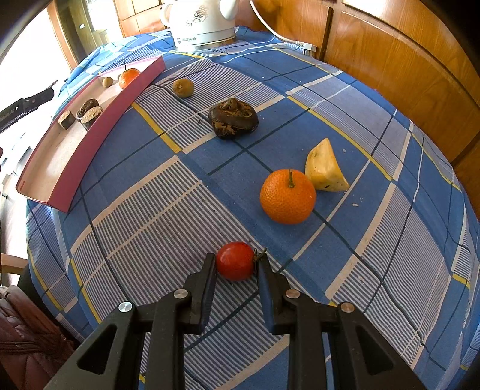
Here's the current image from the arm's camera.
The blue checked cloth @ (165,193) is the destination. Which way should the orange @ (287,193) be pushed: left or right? left
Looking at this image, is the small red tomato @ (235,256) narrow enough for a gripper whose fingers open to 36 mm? Yes
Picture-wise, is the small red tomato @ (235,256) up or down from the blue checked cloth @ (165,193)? down
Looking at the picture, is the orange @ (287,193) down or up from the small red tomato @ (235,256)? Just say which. up
